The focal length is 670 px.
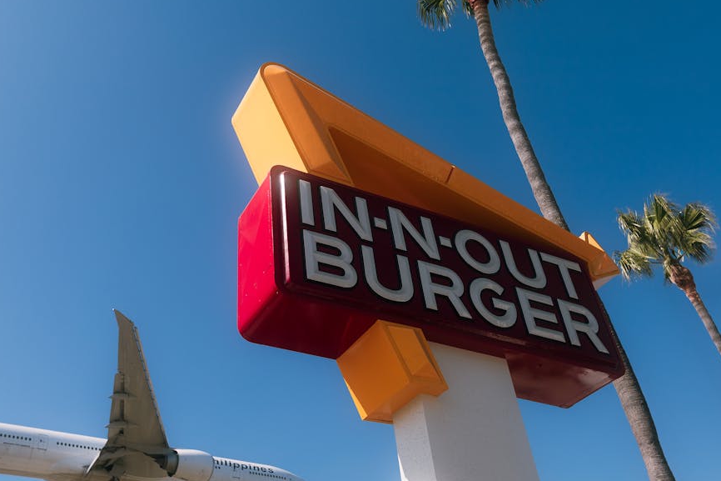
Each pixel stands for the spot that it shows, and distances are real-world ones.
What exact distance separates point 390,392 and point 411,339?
19.0 inches

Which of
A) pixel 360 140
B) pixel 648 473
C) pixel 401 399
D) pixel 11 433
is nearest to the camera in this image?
pixel 401 399

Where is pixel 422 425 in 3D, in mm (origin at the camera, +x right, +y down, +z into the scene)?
(505, 1530, 5773)

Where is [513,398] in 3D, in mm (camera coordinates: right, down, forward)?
(1423, 1472, 6600)

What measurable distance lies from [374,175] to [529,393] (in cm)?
286

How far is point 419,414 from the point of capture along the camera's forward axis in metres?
5.86

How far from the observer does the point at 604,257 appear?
8358 millimetres

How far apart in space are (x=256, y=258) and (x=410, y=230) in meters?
1.57

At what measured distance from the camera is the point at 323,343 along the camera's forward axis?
20.5ft

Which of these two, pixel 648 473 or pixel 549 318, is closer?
pixel 549 318

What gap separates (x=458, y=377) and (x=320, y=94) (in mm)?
3091

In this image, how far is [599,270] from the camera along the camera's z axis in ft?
27.3

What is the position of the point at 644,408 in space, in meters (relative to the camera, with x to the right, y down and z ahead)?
(4.17, 2.45, 10.55)

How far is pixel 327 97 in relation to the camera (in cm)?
693

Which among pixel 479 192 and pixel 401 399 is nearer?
pixel 401 399

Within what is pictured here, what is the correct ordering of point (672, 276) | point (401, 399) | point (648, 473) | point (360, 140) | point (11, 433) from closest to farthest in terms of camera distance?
point (401, 399) → point (360, 140) → point (648, 473) → point (672, 276) → point (11, 433)

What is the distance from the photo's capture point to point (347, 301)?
18.7 feet

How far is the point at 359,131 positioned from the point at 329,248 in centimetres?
170

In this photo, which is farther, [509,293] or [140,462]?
[140,462]

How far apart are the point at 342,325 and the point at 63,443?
87.9 ft

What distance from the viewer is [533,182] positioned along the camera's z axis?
12.7 m

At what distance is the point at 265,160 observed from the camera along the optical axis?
7041 millimetres

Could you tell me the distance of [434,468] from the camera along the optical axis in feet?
18.1
